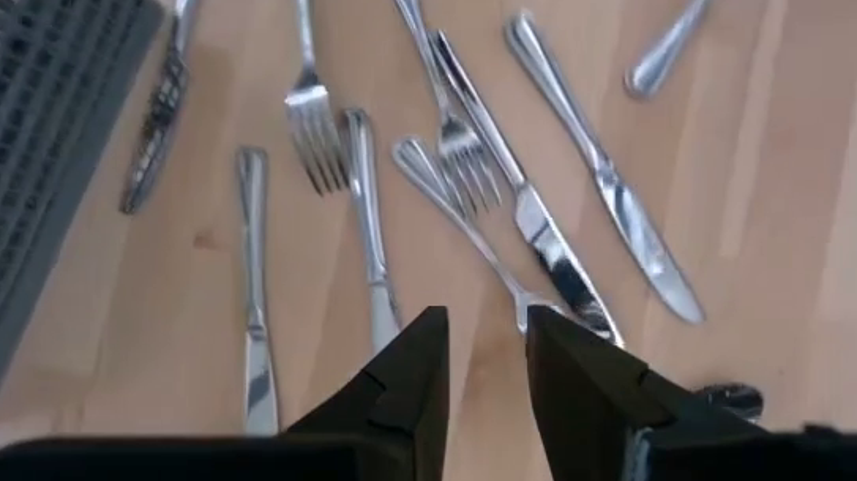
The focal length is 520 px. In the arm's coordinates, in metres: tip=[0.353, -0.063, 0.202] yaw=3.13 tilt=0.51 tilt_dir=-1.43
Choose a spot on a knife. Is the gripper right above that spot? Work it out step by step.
Knife: pixel (633, 223)
Spot straight below the gripper: (484, 329)
Offset right in the picture ≈ 0.088 m
Offset up in the picture ≈ 0.062 m
Picture right, in the arm's axes = (cos(yaw), sin(yaw)) = (cos(3.13), sin(3.13)) = (-1.000, 0.012)
Picture up, in the arm's axes = (-sin(yaw), cos(yaw)) = (-0.012, -1.000)
Move = offset right * picture right + offset up * picture up = 0.088 * (-1.000, 0.012) + 0.062 * (-0.012, -1.000) = (-0.089, -0.061) m
New position = tip + move = (0.353, -0.063) + (-0.089, -0.061) = (0.264, -0.124) m
Length of the move = sqrt((-0.089)^2 + (-0.061)^2) = 0.108 m
Lined up (within 0.02 m)? 0.108 >= 0.02, so no
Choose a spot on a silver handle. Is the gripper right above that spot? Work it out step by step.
Silver handle: pixel (458, 81)
Spot straight below the gripper: (484, 329)
Offset right in the picture ≈ -0.015 m
Offset up in the picture ≈ 0.153 m
Picture right, in the arm's axes = (cos(yaw), sin(yaw)) = (cos(3.13), sin(3.13)) = (-1.000, 0.012)
Picture up, in the arm's axes = (-sin(yaw), cos(yaw)) = (-0.012, -1.000)
Move = offset right * picture right + offset up * picture up = -0.015 * (-1.000, 0.012) + 0.153 * (-0.012, -1.000) = (0.013, -0.153) m
New position = tip + move = (0.353, -0.063) + (0.013, -0.153) = (0.366, -0.216) m
Length of the move = sqrt(0.013^2 + (-0.153)^2) = 0.154 m
Lined up (within 0.02 m)? 0.154 >= 0.02, so no
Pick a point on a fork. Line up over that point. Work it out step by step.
Fork: pixel (306, 101)
Spot straight below the gripper: (484, 329)
Offset right in the picture ≈ -0.106 m
Offset up in the picture ≈ 0.136 m
Picture right, in the arm's axes = (cos(yaw), sin(yaw)) = (cos(3.13), sin(3.13)) = (-1.000, 0.012)
Picture up, in the arm's axes = (-sin(yaw), cos(yaw)) = (-0.012, -1.000)
Move = offset right * picture right + offset up * picture up = -0.106 * (-1.000, 0.012) + 0.136 * (-0.012, -1.000) = (0.104, -0.137) m
New position = tip + move = (0.353, -0.063) + (0.104, -0.137) = (0.457, -0.200) m
Length of the move = sqrt(0.104^2 + (-0.137)^2) = 0.172 m
Lined up before the move (within 0.02 m)? 0.172 >= 0.02, so no
